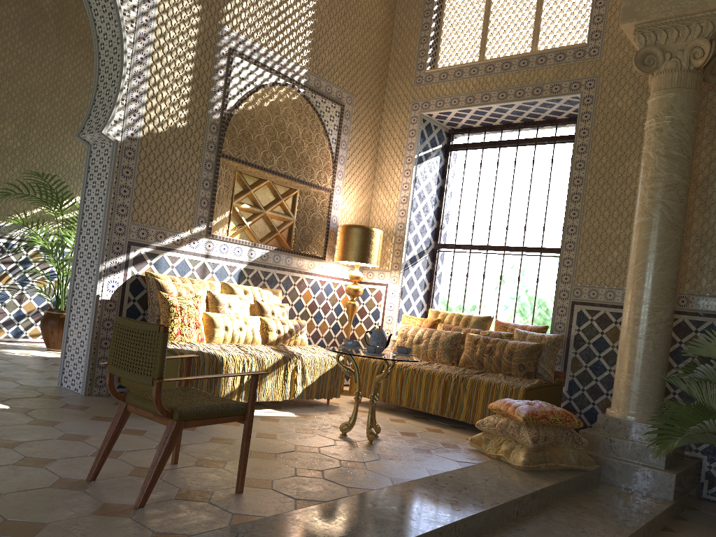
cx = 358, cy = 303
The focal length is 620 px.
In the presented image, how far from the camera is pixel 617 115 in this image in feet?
28.5

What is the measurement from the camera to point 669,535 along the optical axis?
607cm

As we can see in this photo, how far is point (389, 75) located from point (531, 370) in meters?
6.11

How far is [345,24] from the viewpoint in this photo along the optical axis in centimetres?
1039

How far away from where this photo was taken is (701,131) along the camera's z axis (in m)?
8.00

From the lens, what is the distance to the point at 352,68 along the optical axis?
10.6 m

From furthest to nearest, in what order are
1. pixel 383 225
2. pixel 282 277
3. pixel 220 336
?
1. pixel 383 225
2. pixel 282 277
3. pixel 220 336

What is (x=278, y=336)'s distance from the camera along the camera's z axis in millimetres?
8774

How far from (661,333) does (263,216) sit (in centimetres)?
591

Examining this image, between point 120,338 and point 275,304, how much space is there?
478cm

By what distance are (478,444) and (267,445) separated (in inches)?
97.6

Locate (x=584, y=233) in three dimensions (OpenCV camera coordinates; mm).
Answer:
(3246, -990, 8856)

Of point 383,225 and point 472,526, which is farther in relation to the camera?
point 383,225

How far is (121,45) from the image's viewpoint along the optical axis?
24.5 ft

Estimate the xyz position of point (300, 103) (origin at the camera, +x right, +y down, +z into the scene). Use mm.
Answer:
(-909, -3140, 9756)

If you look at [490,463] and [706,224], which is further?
[706,224]

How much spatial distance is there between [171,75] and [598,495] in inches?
283

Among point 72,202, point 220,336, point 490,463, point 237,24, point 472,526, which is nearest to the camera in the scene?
point 472,526

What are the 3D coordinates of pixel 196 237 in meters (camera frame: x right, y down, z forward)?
(-2.22, -0.90, 8.51)

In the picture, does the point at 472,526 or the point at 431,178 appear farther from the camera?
the point at 431,178

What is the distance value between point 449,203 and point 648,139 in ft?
15.2

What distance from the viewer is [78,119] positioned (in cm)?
1217

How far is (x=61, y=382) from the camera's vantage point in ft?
25.8
